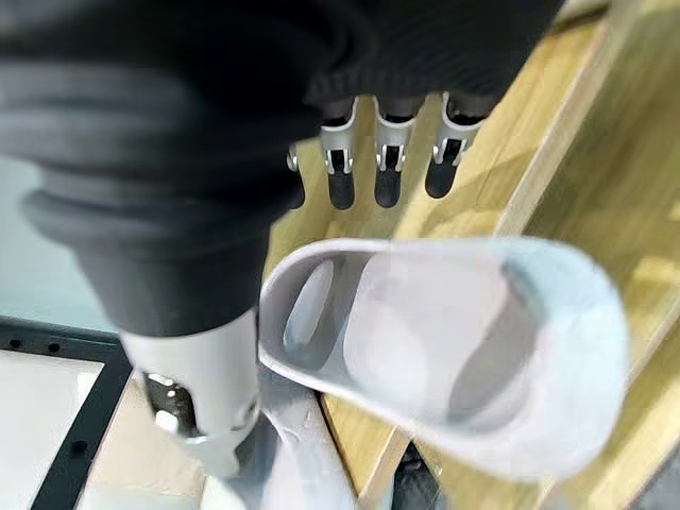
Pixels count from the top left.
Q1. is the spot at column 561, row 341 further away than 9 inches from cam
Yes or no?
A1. No.

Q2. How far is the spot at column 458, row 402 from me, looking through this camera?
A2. From where the picture was taken, the spot at column 458, row 402 is about 6.6 inches away.

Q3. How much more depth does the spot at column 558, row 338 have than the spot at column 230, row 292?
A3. The depth of the spot at column 558, row 338 exceeds that of the spot at column 230, row 292 by 3.1 inches.

